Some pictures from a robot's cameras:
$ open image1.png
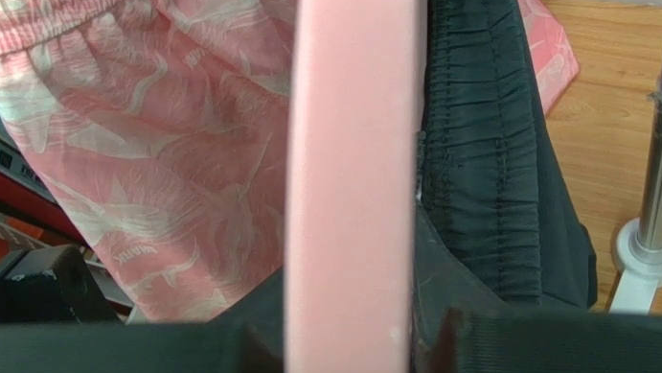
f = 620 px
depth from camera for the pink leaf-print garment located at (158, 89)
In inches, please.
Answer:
13.8 in, roughly.
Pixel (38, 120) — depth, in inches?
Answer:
Close to 11.7 in.
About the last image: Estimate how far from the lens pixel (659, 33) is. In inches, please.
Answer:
Depth: 25.2 in.
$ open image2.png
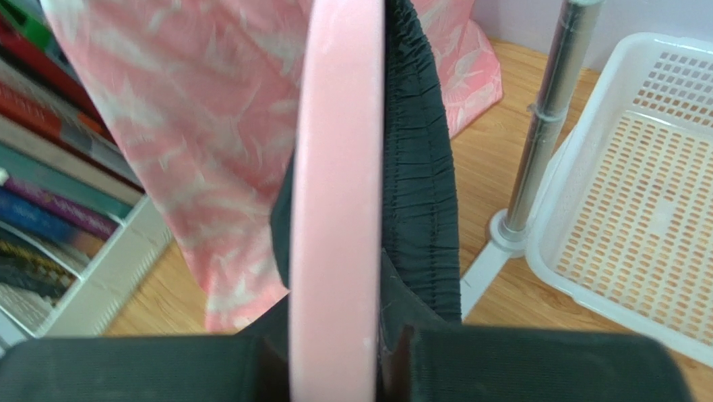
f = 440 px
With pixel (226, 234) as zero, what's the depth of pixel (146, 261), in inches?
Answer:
About 4.2 in further away.
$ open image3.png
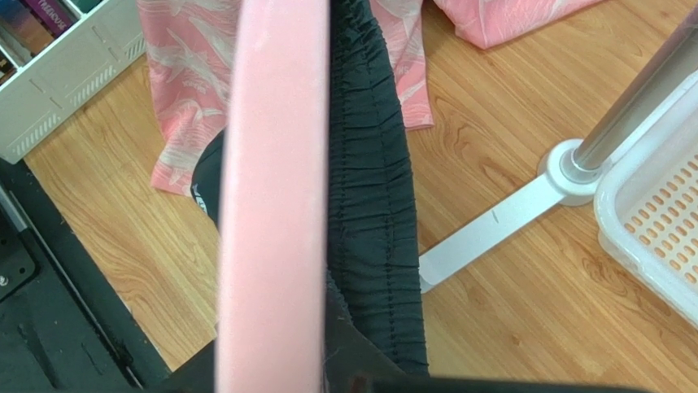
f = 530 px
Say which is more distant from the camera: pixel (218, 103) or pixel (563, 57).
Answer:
Pixel (563, 57) is further away.
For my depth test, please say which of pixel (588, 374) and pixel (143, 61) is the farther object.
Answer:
That's pixel (143, 61).
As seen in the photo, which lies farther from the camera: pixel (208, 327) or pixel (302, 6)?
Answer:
Pixel (208, 327) is further away.
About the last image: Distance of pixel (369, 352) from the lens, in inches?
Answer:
It's about 3.6 in away.
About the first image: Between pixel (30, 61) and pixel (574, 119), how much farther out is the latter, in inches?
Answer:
I'd say 13.5 in.
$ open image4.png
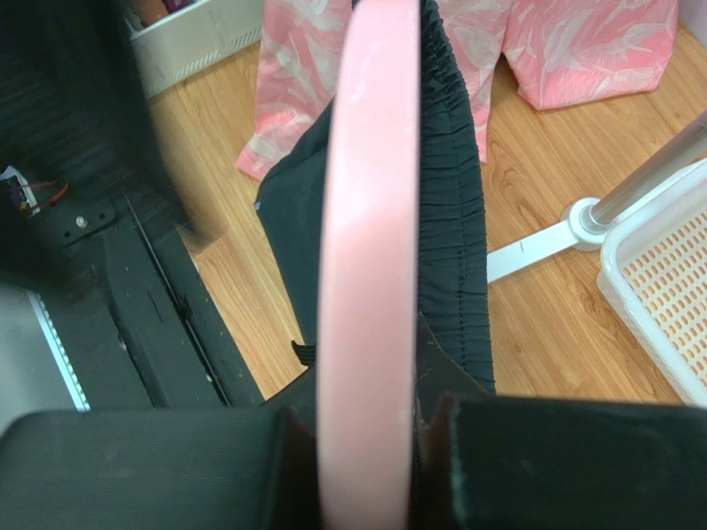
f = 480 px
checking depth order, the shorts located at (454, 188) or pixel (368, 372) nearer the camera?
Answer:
Pixel (368, 372), by the look of it.
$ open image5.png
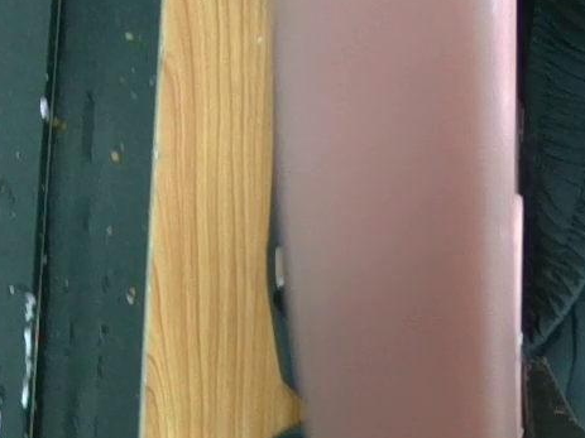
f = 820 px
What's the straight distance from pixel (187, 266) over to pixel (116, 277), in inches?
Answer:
Best guess: 1.0 in.
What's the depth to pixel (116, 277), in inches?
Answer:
It's roughly 13.3 in from the lens.
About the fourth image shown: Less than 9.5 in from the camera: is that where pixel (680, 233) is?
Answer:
Nope
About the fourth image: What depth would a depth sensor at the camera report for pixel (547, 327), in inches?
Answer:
Close to 20.2 in.
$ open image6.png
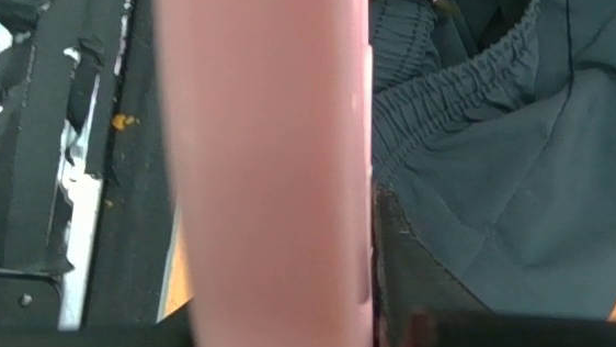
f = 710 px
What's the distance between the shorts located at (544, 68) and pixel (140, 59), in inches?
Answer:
They're about 8.0 in apart.
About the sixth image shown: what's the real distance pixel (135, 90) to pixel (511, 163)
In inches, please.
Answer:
It's about 7.2 in.
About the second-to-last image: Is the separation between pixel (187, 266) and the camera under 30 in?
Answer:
Yep
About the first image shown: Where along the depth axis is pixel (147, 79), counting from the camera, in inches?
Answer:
It's 13.5 in away.
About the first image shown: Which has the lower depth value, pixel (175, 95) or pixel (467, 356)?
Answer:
Pixel (467, 356) is the nearer one.
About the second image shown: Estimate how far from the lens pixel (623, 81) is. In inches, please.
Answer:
That's 21.8 in.
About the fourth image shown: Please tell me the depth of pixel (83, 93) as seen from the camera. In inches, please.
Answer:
Its depth is about 4.5 in.
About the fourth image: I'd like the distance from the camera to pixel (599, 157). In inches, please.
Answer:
Depth: 22.1 in.
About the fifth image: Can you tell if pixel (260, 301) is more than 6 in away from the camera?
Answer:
Yep
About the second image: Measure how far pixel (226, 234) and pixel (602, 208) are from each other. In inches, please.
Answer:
My estimate is 18.2 in.
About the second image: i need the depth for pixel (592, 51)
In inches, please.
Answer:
It's roughly 24.4 in from the lens.
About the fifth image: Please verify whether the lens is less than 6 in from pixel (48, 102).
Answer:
Nope
